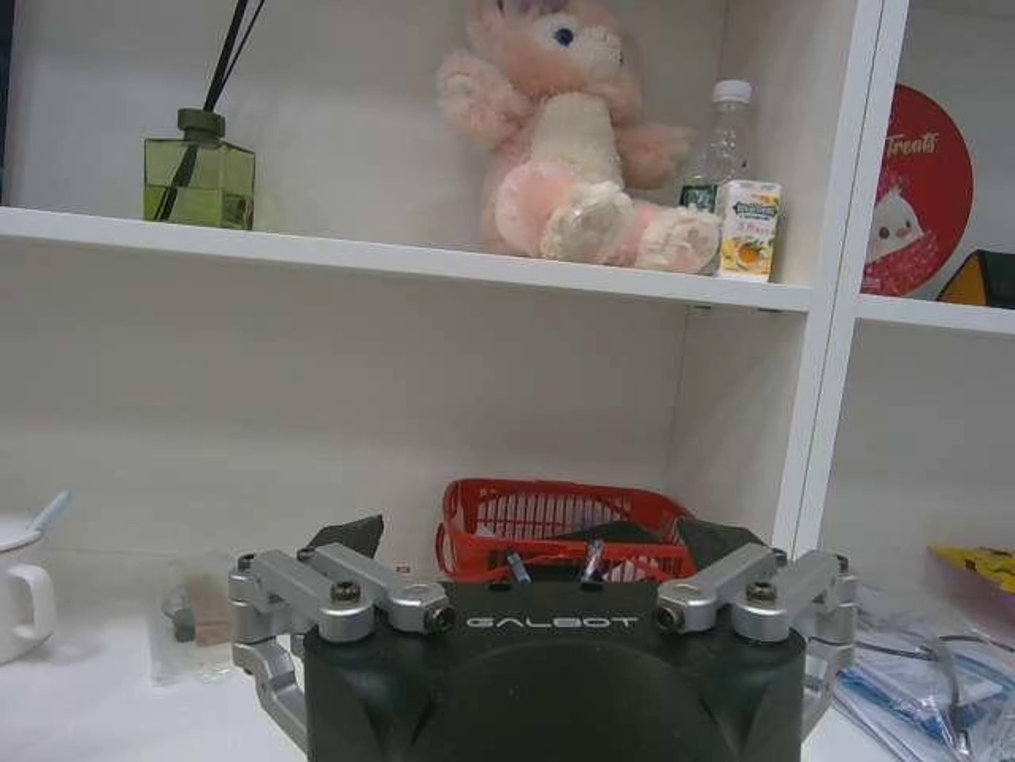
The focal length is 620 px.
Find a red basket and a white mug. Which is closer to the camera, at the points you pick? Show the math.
Red basket: pixel (495, 519), depth ≈ 69.0 cm
White mug: pixel (26, 586), depth ≈ 47.2 cm
Depths: 47.2 < 69.0
Answer: white mug
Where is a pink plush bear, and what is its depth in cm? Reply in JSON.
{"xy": [551, 94], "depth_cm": 54.2}
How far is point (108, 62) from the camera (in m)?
0.609
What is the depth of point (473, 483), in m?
0.681
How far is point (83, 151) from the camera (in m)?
0.620
